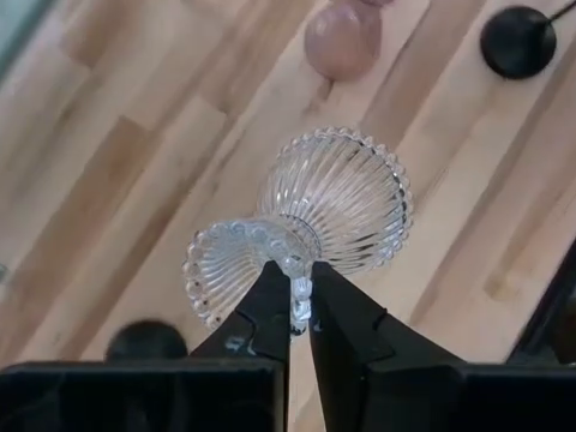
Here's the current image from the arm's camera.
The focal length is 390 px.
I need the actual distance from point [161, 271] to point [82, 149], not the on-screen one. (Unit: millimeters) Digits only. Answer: 128
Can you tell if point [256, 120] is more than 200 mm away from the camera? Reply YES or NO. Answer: YES
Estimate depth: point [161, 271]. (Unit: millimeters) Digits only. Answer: 332
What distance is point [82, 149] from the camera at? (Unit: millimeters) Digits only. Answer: 327
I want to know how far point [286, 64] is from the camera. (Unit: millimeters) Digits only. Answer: 356
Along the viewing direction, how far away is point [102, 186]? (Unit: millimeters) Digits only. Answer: 328
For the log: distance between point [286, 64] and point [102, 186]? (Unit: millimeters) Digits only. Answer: 197
